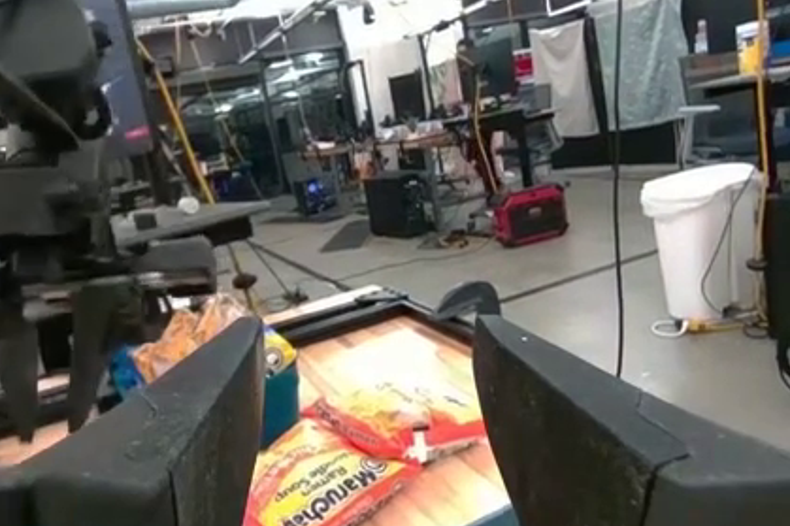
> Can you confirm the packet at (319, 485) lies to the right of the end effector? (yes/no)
no
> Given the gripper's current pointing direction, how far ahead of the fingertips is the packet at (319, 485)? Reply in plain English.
Around 23.6cm to go.
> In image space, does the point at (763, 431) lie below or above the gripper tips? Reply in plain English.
The point at (763, 431) appears below the gripper tips in the shot.
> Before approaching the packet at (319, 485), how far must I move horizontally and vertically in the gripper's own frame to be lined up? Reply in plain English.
Shift 1.1cm left and 25.5cm down.
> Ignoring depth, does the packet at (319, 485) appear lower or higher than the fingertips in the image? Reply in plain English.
The packet at (319, 485) is lower in the image.
